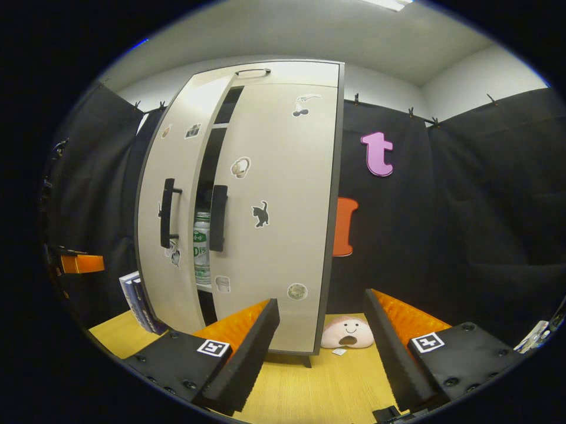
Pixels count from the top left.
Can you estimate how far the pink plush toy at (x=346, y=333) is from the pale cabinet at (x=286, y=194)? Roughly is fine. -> approx 65 centimetres
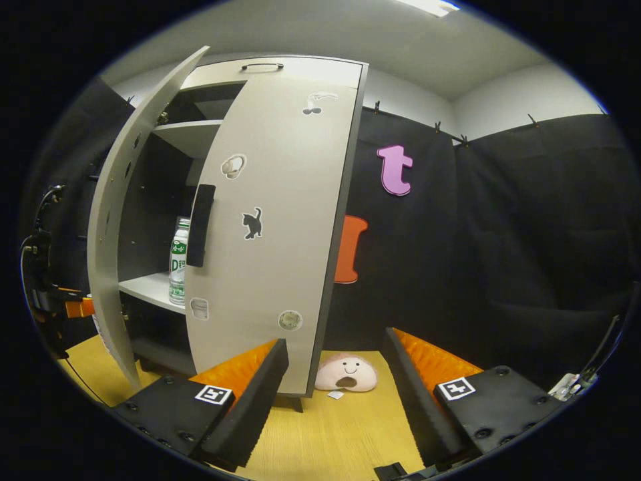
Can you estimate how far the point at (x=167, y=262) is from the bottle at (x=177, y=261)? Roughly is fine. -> approx 34 centimetres
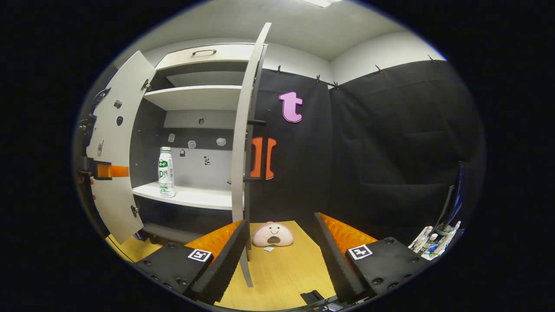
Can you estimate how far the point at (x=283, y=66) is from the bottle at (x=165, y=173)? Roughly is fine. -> approx 210 centimetres
